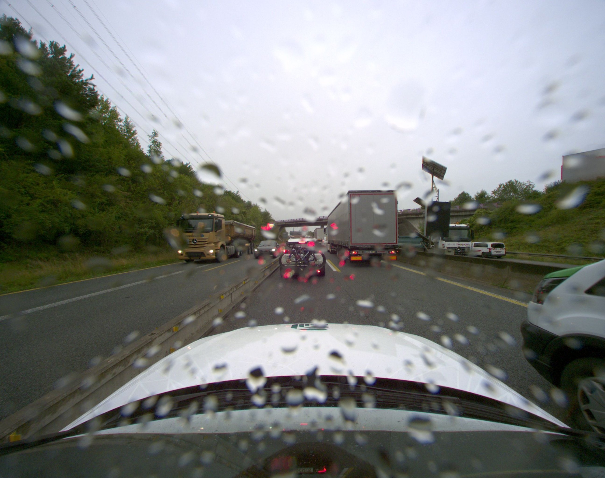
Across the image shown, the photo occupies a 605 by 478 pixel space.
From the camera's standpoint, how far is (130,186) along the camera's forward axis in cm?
2071

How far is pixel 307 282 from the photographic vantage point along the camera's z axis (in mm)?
7880

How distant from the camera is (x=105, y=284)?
26.0 feet

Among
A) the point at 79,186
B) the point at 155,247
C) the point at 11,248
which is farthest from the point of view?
the point at 155,247

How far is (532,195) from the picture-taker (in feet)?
172

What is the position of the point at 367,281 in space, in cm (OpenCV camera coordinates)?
(212, 151, 787)

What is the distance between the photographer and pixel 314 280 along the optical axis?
7.96 metres

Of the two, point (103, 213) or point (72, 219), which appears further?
point (103, 213)

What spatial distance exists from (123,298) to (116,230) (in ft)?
48.7

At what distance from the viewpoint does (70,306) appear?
5.26 meters

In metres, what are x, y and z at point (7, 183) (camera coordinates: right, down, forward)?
(-13.82, -2.45, 10.45)

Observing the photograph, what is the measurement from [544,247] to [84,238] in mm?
43867

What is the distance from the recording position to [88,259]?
1289 cm

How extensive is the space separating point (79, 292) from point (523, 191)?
2997 inches

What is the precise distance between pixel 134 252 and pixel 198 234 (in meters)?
5.88

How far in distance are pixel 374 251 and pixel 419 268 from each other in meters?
2.24

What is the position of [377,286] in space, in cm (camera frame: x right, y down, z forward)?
(221, 151, 703)

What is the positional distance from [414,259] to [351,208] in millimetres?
5000

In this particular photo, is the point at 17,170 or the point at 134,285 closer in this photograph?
the point at 134,285

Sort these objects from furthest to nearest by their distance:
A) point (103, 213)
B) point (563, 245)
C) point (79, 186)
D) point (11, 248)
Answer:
1. point (563, 245)
2. point (103, 213)
3. point (79, 186)
4. point (11, 248)

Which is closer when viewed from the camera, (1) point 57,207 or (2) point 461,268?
(2) point 461,268

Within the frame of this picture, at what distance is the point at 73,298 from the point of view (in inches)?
234

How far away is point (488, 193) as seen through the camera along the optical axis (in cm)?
6179
